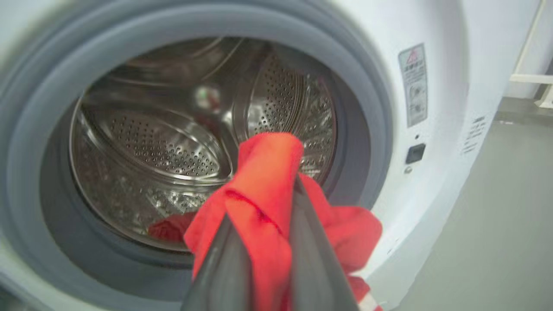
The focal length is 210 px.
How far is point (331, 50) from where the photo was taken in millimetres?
152

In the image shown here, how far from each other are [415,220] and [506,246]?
0.616 metres

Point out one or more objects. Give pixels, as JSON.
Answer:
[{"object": "drum", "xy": [151, 142]}]

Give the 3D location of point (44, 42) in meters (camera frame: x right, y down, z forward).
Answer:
(-0.120, -0.056, 0.104)

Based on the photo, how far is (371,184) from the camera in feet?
0.807

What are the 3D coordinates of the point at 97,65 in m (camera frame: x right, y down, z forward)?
(-0.098, -0.047, 0.114)

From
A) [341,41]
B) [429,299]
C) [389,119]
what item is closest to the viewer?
[341,41]

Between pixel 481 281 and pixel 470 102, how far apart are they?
63.3cm

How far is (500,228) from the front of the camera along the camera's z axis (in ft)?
2.128

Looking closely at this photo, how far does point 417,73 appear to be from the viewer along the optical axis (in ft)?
0.567

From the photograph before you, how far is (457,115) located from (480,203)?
80.7 cm

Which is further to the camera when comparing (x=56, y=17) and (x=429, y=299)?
(x=429, y=299)

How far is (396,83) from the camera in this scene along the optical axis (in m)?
0.176

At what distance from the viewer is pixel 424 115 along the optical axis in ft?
0.656

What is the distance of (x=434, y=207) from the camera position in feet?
0.914

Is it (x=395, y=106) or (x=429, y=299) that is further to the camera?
(x=429, y=299)

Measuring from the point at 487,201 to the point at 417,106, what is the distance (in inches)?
34.78

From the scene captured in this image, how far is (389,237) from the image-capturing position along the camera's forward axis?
0.299m
